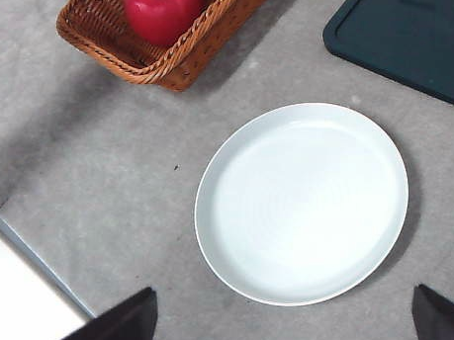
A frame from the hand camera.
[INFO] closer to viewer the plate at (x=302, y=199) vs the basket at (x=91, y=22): plate
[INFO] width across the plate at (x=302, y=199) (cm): 18.5
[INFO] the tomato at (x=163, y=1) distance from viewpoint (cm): 45.5
